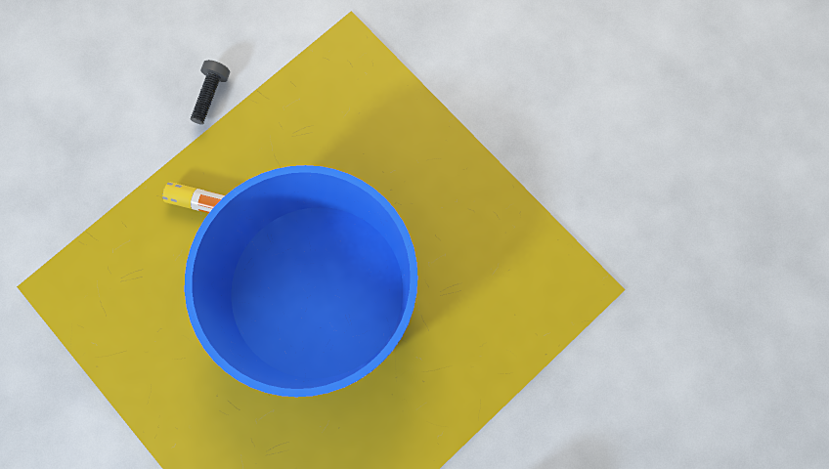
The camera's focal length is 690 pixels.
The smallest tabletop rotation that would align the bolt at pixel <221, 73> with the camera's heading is 17°.
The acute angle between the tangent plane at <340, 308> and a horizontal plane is 0°.
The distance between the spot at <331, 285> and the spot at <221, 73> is 16.6 cm.
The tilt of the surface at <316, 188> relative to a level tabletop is 85°.
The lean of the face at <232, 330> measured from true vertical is 7°.
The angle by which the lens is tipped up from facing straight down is 12°.
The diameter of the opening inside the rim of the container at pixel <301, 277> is 12.5 cm.
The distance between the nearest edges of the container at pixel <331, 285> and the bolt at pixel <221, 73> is 7.9 cm.
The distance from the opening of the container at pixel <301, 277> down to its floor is 6.4 cm.
